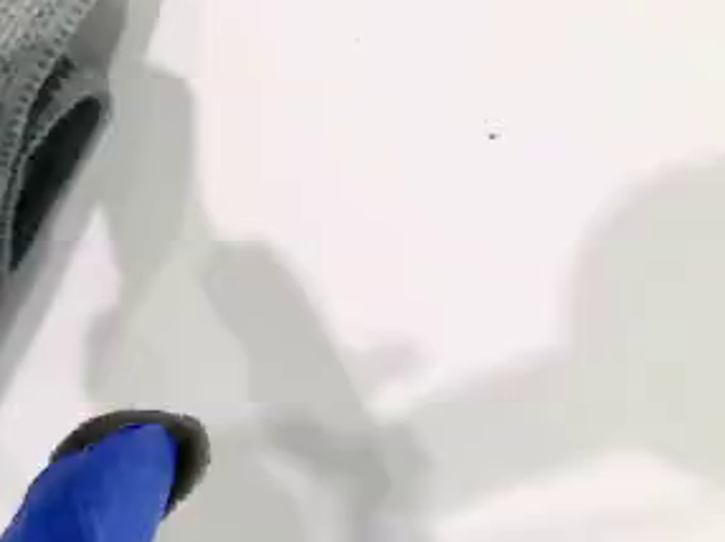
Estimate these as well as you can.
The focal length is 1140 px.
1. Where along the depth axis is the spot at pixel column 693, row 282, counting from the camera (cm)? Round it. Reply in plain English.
The estimated depth of the spot at pixel column 693, row 282 from the camera is 18 centimetres.
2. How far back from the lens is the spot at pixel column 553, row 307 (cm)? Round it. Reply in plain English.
The depth of the spot at pixel column 553, row 307 is 18 centimetres.
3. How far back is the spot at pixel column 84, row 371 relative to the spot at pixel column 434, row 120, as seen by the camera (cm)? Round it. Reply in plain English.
From the camera, the spot at pixel column 84, row 371 is more distant than the spot at pixel column 434, row 120 by 4 centimetres.
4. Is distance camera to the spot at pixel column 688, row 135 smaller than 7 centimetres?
No
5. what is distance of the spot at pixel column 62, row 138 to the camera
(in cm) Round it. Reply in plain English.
The spot at pixel column 62, row 138 has a depth from the camera of 19 centimetres.
